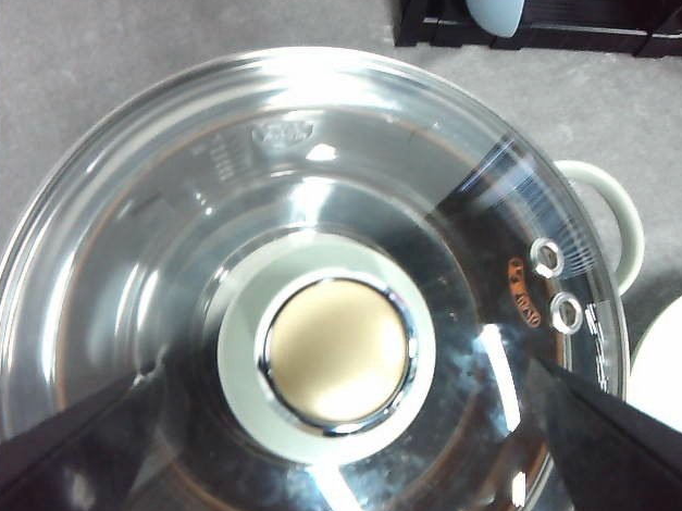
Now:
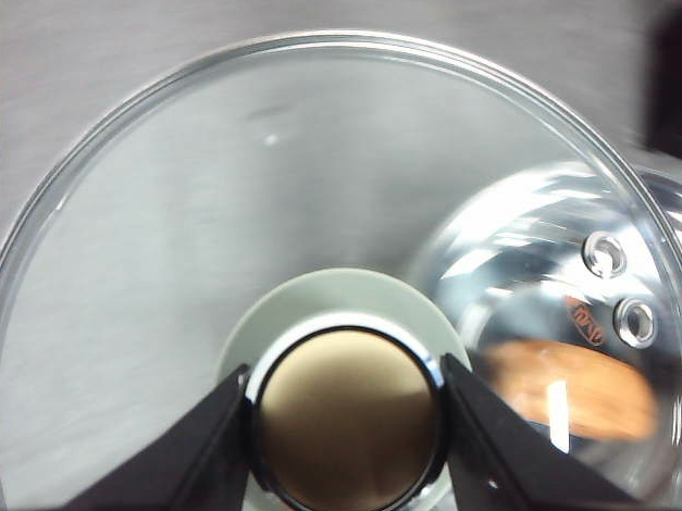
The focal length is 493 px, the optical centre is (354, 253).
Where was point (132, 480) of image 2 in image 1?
on the gripper
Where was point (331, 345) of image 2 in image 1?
moved
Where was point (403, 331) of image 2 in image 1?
moved
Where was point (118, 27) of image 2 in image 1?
out of view
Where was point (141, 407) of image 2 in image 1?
out of view
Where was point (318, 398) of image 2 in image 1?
moved
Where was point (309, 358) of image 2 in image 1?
moved
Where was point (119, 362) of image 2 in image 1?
out of view
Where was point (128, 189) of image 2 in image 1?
out of view
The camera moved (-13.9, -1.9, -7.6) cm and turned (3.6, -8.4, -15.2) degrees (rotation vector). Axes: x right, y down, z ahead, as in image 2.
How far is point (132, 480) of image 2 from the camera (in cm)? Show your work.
In image 1: it moves with the camera, so can't triangulate
Estimated depth ≈ 6.8 cm
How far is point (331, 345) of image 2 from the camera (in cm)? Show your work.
In image 1: it moved, so can't triangulate
Estimated depth ≈ 9.9 cm
